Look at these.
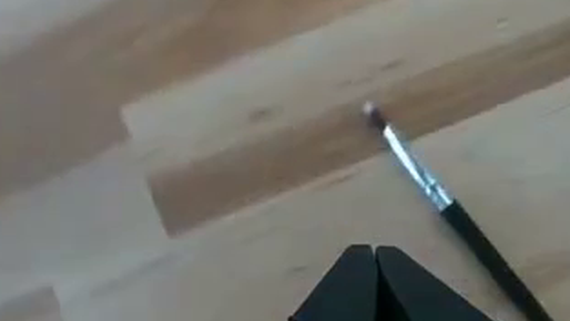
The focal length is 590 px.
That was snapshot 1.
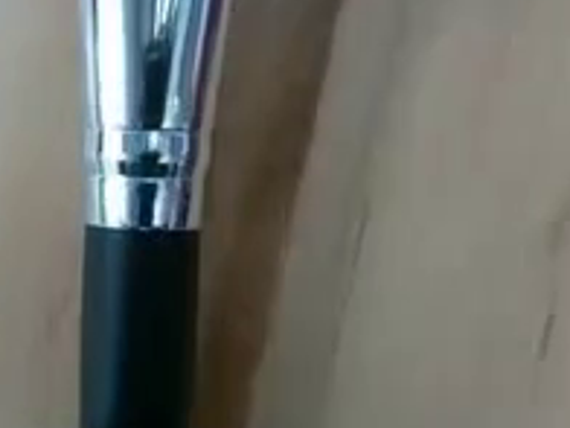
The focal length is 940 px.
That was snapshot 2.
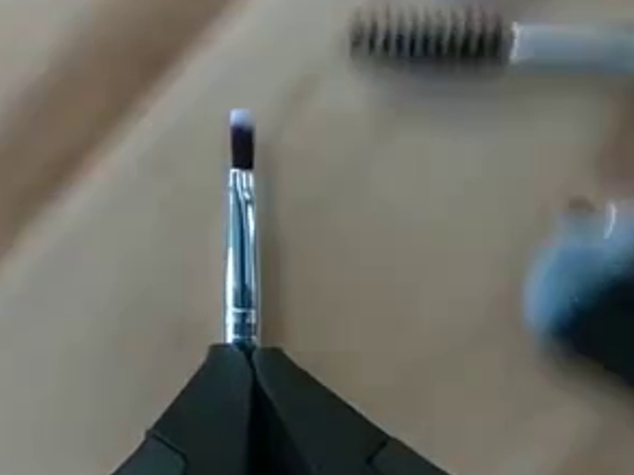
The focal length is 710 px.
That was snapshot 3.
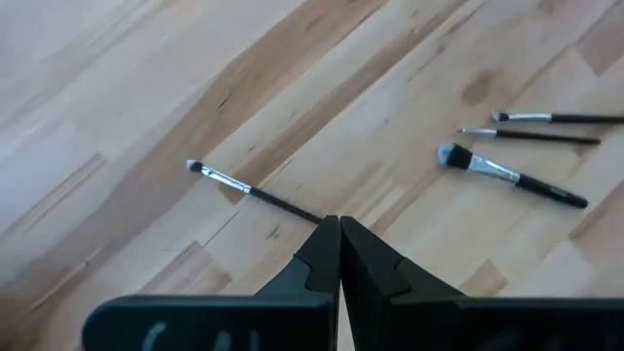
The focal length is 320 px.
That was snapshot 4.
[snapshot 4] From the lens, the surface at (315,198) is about 26 centimetres away.
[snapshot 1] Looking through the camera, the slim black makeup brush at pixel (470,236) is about 18 centimetres away.
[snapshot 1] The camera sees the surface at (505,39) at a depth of 18 centimetres.
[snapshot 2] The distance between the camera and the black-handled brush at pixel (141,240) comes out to 9 centimetres.
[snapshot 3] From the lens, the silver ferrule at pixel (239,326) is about 11 centimetres away.
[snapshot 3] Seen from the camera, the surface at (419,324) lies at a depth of 12 centimetres.
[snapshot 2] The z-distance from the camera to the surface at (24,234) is 11 centimetres.
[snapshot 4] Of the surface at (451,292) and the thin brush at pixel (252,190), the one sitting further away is the thin brush at pixel (252,190).
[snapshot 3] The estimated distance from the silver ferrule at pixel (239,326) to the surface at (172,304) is 1 centimetre.
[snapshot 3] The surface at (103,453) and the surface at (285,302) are 4 centimetres apart.
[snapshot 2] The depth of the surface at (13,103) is 11 centimetres.
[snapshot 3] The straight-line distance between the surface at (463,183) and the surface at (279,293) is 3 centimetres.
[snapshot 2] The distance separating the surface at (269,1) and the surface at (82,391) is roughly 5 centimetres.
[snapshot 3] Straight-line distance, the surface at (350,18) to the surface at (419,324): 5 centimetres.
